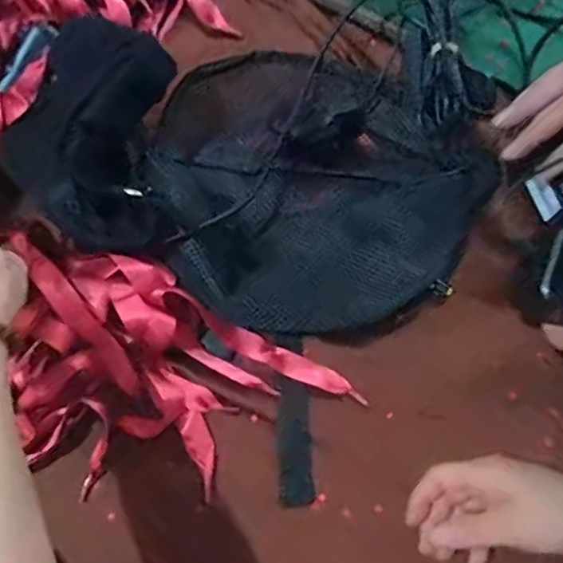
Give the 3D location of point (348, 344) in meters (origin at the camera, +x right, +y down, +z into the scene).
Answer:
(0.054, 0.051, 0.473)

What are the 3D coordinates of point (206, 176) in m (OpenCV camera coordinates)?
(-0.067, -0.093, 0.518)

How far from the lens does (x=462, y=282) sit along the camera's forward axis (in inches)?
18.91

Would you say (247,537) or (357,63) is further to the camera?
(357,63)

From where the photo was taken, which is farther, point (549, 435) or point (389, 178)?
point (389, 178)

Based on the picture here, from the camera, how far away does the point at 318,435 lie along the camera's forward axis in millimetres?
444

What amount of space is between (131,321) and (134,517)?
0.480 ft

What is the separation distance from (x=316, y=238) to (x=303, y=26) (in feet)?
0.77

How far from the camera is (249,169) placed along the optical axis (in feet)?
1.72

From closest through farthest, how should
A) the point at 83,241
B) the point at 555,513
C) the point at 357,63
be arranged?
the point at 555,513 → the point at 83,241 → the point at 357,63

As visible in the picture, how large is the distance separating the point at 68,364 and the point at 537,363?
35.9 centimetres

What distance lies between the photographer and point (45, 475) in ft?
1.41

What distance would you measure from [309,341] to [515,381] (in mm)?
164

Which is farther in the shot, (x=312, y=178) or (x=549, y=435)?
(x=312, y=178)

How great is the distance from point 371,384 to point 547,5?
417 millimetres

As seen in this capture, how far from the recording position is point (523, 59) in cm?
55.3

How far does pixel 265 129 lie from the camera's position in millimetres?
527

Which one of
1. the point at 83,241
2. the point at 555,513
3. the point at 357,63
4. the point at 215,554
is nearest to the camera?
the point at 555,513

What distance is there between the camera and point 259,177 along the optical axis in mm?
511

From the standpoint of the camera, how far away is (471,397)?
45.8 centimetres

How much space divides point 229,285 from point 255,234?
0.208 feet

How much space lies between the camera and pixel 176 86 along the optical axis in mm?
505

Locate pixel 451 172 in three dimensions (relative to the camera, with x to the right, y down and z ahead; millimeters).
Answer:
(145, -93, 497)
